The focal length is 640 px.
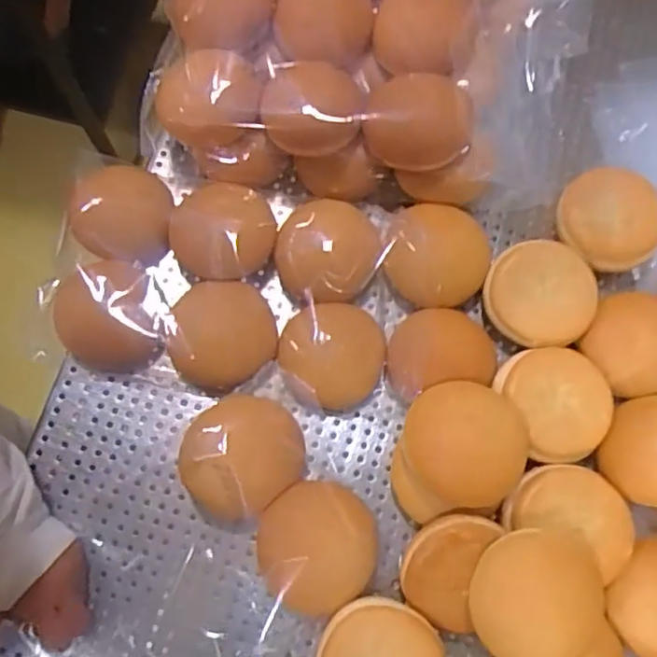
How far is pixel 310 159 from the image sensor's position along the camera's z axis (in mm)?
603

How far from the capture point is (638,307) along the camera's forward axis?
1.943 feet

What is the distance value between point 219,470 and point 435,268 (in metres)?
0.259

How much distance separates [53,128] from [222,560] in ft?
3.914

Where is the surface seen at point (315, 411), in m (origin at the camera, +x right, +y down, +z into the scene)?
(-0.012, 0.077, 0.589)

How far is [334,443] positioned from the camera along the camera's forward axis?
59.3 centimetres

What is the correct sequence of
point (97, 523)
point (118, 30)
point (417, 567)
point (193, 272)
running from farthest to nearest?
point (118, 30) > point (193, 272) > point (97, 523) > point (417, 567)

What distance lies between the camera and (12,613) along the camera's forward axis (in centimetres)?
48.9

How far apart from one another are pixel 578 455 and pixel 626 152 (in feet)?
1.110

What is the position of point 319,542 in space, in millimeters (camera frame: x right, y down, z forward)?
(-7, 169, 502)

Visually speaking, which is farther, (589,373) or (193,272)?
(193,272)

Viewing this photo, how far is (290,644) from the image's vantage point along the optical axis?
1.741 ft

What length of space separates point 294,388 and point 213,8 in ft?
1.259

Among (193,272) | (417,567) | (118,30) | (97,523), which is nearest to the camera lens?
(417,567)

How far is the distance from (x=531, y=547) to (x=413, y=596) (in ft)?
0.334

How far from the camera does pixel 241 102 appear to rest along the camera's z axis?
0.598 meters

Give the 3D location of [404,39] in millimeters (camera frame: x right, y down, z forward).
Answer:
(75, -284, 626)

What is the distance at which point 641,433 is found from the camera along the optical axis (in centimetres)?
54.3

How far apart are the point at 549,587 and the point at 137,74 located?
1.620 m

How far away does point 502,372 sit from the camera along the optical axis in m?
0.573

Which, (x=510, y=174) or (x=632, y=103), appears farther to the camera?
(x=632, y=103)

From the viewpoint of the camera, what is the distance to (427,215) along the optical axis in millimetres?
600

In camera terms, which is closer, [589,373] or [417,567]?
[417,567]
